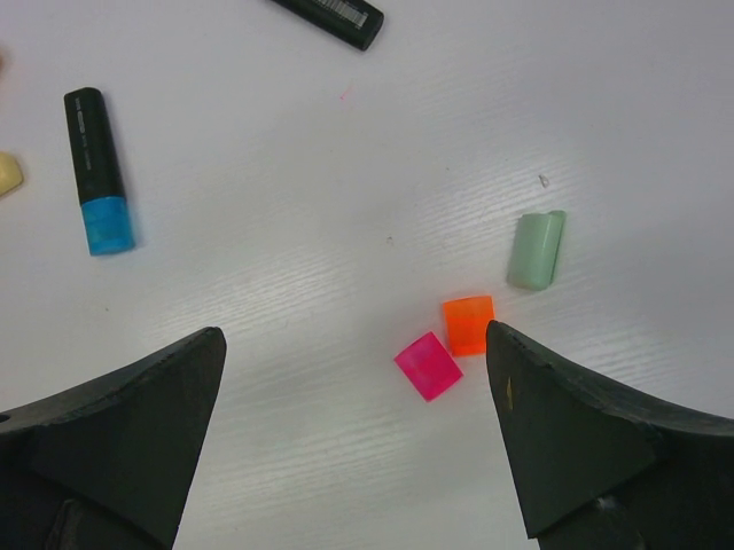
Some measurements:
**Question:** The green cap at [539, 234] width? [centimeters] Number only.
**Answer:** 2.3

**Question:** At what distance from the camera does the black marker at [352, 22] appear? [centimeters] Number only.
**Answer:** 25.5

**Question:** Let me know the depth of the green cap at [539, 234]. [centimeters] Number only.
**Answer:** 23.4

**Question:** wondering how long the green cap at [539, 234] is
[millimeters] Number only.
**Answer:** 39

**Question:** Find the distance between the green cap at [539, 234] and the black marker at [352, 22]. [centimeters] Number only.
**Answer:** 15.8

